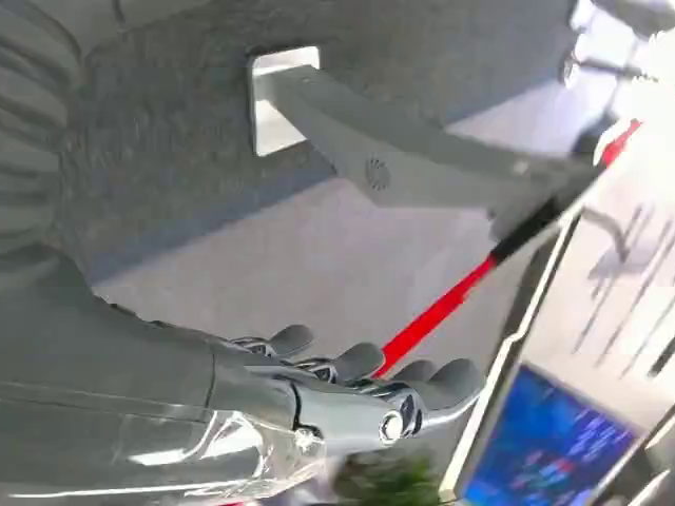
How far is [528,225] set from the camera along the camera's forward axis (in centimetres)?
104.3

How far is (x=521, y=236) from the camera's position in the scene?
1.062 metres

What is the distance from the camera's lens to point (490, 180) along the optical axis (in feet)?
3.488

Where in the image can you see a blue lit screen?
[551,448]

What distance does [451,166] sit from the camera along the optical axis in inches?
43.88
